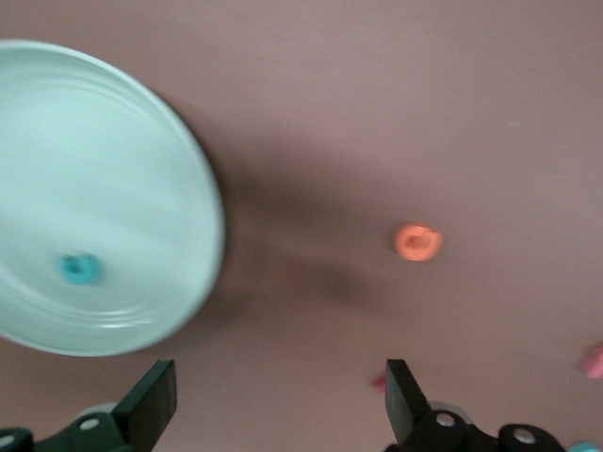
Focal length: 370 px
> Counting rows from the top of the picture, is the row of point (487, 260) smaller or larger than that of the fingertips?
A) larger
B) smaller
B
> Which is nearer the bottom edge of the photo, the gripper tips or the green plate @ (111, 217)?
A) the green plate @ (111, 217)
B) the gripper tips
B
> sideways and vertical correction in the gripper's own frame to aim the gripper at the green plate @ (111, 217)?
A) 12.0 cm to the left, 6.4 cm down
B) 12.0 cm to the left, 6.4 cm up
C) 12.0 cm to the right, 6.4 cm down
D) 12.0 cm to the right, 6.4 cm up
B
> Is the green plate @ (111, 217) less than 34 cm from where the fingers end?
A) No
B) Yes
B
